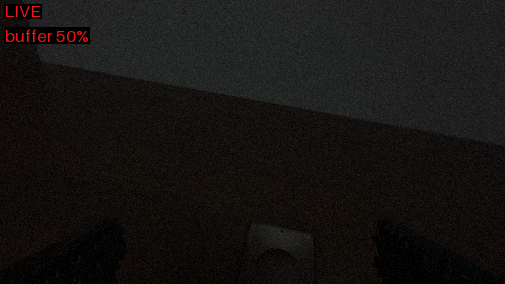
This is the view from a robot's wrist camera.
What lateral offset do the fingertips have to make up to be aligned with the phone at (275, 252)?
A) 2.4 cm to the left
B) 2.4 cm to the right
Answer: B
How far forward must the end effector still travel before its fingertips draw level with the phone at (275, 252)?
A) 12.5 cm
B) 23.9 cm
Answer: A
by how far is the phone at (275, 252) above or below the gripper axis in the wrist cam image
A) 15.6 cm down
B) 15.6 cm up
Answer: A
